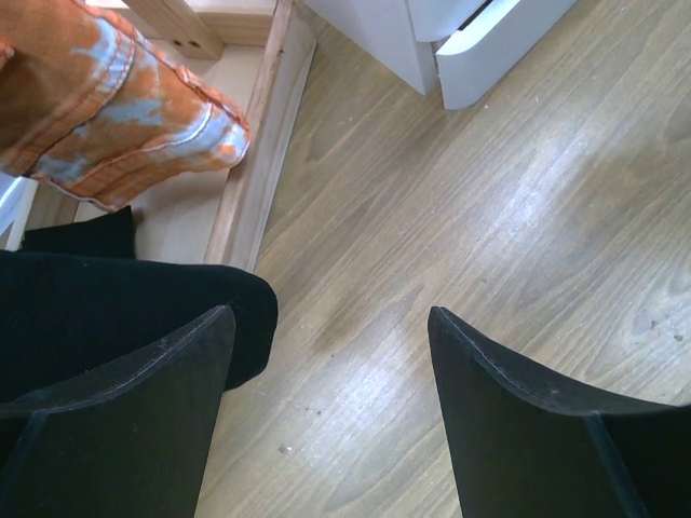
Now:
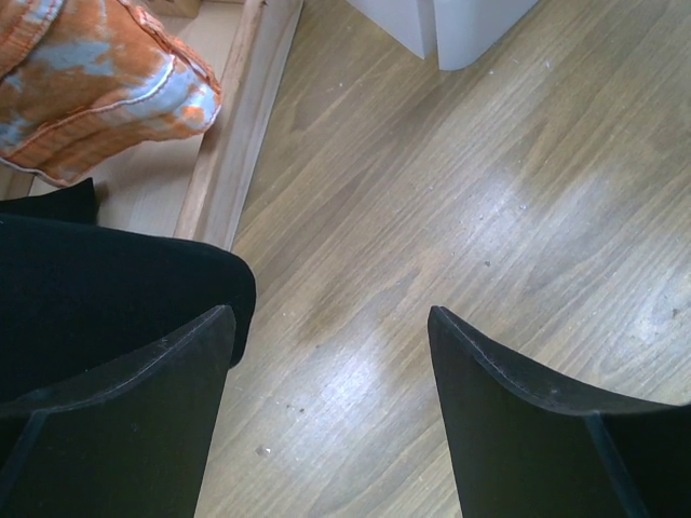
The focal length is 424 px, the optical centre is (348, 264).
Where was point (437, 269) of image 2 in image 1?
[439, 285]
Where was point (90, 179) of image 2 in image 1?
[129, 207]
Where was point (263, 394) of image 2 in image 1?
[285, 398]
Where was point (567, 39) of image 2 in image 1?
[554, 76]
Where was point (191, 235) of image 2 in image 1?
[220, 258]
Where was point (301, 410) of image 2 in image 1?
[318, 413]
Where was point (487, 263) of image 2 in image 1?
[484, 280]
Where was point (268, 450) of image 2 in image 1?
[289, 448]
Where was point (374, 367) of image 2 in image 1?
[383, 374]
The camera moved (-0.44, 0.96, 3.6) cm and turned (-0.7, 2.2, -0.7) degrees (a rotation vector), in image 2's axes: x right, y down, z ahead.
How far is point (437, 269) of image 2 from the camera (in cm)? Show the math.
Same point in image 1: (439, 285)
Lens distortion: small
Without the rotation = (439, 285) rotated by (0.7, -2.2, 0.7) degrees = (422, 281)
Shift in x = 422 - 437 = -15 px
Pixels from centre = 422 - 348 = 74 px
Depth = (focal length * move right - pixels from centre * move ahead) / shift = (424 * (-0.44) - 74 * 3.6) / (-15) = (-186.56 - 266.4) / (-15) = -452.96 / (-15) = 30.2 cm
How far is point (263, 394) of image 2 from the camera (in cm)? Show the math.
Same point in image 1: (285, 398)
Lens distortion: small
Without the rotation = (285, 398) rotated by (0.7, -2.2, 0.7) degrees = (267, 392)
Shift in x = 267 - 263 = 4 px, too small to triangulate
Estimated depth: about 31.6 cm
